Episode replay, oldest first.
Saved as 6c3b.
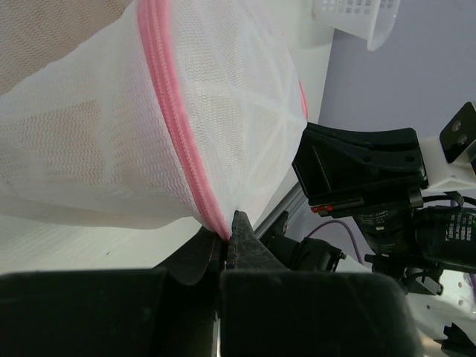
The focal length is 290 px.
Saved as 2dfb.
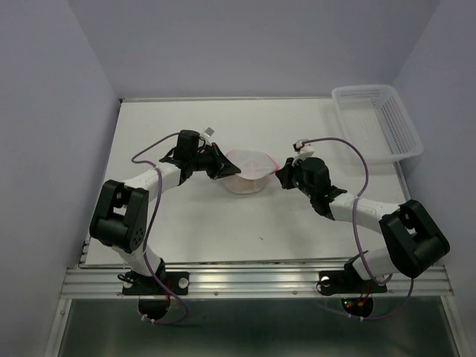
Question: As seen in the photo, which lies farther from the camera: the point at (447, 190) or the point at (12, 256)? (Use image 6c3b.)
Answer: point at (447, 190)

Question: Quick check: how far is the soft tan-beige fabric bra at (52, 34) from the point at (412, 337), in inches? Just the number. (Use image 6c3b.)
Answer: 7.9

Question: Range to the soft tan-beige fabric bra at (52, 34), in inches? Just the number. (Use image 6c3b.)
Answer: 6.2

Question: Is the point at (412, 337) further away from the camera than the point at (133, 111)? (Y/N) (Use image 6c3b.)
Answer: N

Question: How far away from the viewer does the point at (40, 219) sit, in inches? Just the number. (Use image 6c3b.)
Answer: 7.1

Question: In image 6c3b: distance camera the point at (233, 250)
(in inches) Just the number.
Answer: 3.5

